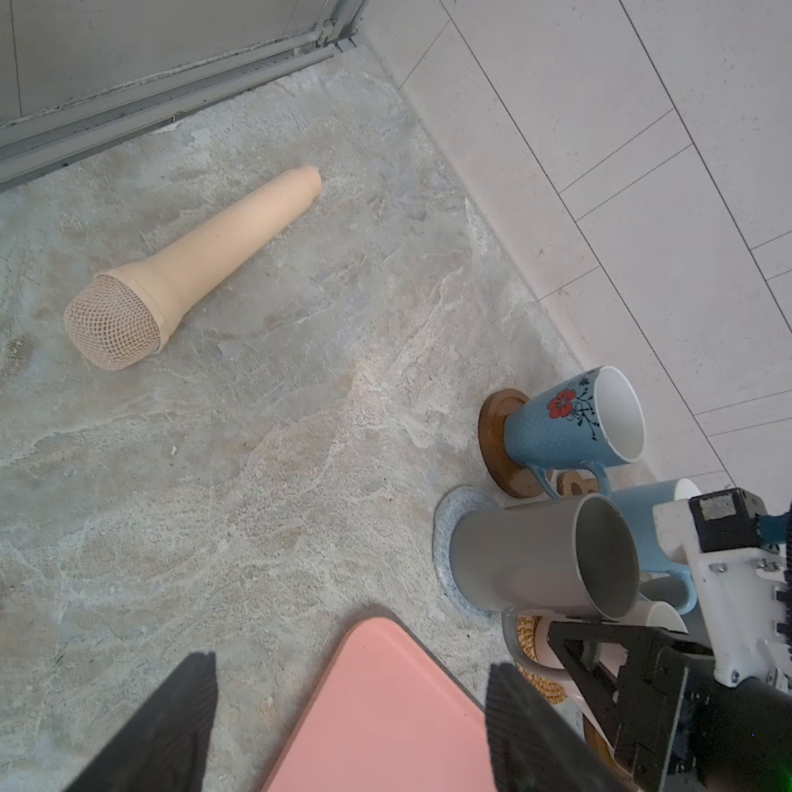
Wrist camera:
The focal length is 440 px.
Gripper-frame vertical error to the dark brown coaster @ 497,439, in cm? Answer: down: 13.0 cm
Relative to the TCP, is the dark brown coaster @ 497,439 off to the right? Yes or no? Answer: yes
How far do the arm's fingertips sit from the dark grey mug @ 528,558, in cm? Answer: 26.1 cm
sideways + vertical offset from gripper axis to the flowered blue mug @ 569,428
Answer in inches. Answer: right: 7.6 in / down: 3.5 in
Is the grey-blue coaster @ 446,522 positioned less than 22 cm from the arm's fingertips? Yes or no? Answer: no
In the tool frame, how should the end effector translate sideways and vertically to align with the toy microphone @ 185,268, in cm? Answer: left: 9.9 cm / up: 4.4 cm
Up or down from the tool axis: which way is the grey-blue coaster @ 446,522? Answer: down
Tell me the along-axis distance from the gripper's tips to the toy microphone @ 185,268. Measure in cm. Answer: 22.4 cm
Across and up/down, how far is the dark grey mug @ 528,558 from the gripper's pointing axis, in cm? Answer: right: 13.0 cm / down: 13.7 cm
